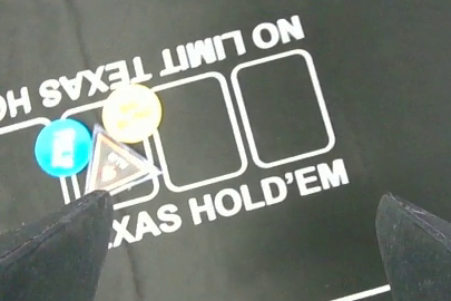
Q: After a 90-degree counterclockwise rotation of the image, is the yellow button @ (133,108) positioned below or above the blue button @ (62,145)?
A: above
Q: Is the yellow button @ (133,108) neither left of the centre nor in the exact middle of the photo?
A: no
